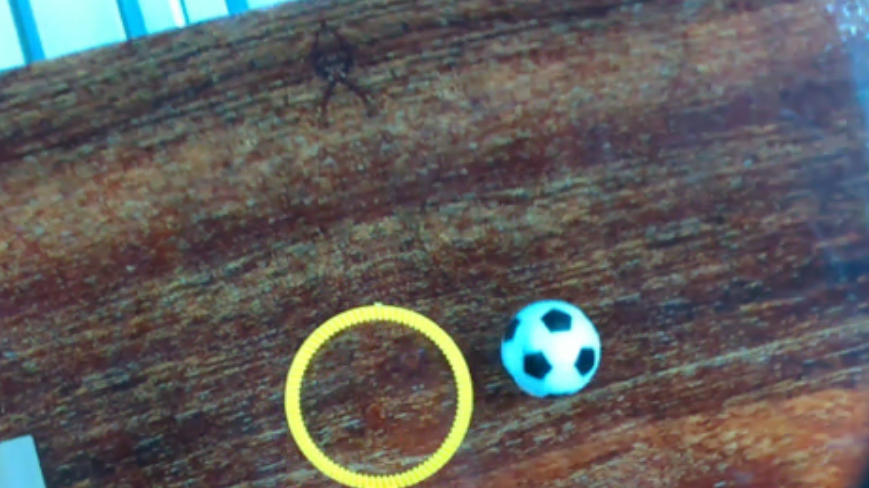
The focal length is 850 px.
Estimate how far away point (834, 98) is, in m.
0.333
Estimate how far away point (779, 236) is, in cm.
33.2
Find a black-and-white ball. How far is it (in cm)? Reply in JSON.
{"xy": [549, 349], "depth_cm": 29.4}
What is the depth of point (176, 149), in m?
0.324
